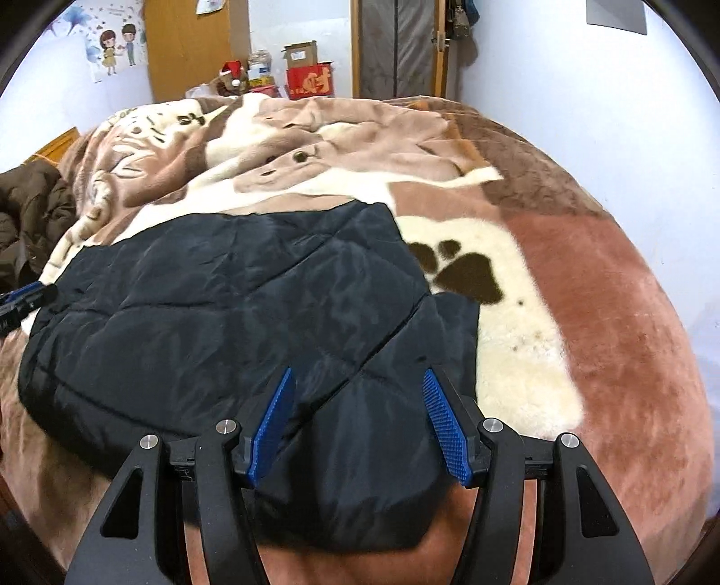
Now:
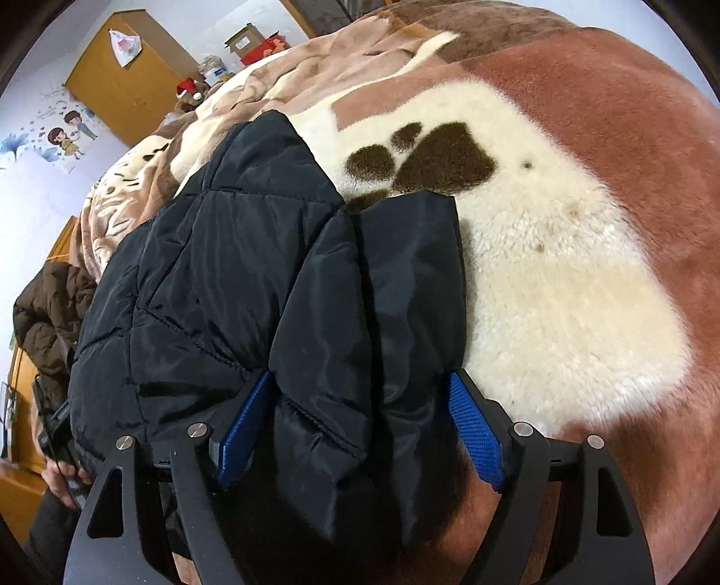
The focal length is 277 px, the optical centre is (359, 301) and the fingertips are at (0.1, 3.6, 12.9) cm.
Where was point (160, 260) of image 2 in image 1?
[270, 263]
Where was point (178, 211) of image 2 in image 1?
[292, 229]
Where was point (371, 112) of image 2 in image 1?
[425, 213]
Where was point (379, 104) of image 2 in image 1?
[431, 209]
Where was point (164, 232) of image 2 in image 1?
[279, 242]
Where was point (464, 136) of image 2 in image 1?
[487, 268]
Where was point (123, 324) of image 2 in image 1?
[218, 300]
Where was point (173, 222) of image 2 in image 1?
[286, 237]
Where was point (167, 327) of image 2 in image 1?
[270, 317]
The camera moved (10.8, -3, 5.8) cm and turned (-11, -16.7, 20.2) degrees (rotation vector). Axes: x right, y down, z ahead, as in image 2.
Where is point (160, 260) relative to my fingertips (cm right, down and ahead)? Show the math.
Match in image 1: (270, 263)
Lens distortion: too large to triangulate
Depth by eye ~ 14.7 cm
Right of the camera ~ -13.1 cm
Down from the camera ~ -2.8 cm
Offset = (right, down, depth) - fingertips = (-13.1, -2.8, 14.7) - (0.1, 3.6, 12.9) = (-13.2, -6.4, 1.8) cm
Between the fingers? no
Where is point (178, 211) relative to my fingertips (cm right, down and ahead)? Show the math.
Match in image 1: (292, 229)
Lens distortion: too large to triangulate
Depth by eye ~ 15.6 cm
Right of the camera ~ -12.6 cm
Down from the camera ~ -6.3 cm
Offset = (right, down, depth) - fingertips = (-12.6, -6.3, 15.6) - (0.1, 3.6, 12.9) = (-12.7, -9.9, 2.7) cm
Between the fingers? no
